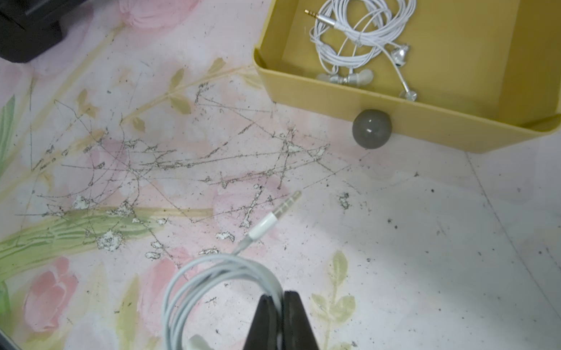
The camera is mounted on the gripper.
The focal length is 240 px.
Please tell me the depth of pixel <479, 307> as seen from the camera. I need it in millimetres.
188 millimetres
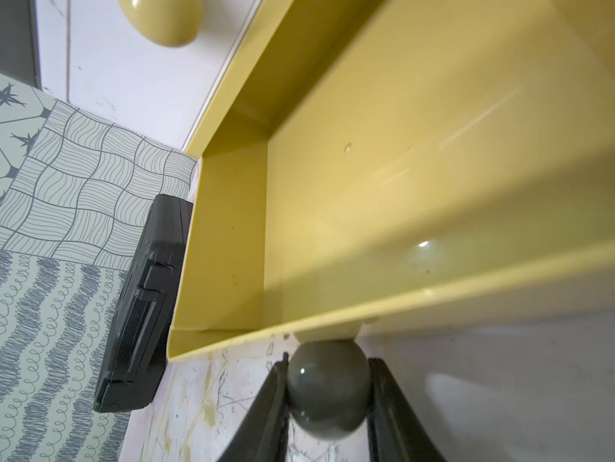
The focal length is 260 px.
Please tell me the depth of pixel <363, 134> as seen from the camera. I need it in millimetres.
135 millimetres
